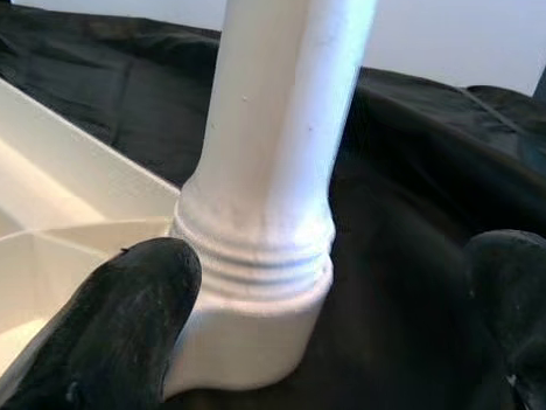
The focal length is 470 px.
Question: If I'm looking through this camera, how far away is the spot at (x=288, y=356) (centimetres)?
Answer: approximately 12.7 centimeters

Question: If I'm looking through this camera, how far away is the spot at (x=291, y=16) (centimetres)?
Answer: approximately 9.3 centimeters

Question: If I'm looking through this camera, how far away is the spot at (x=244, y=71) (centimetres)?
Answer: approximately 10.1 centimeters

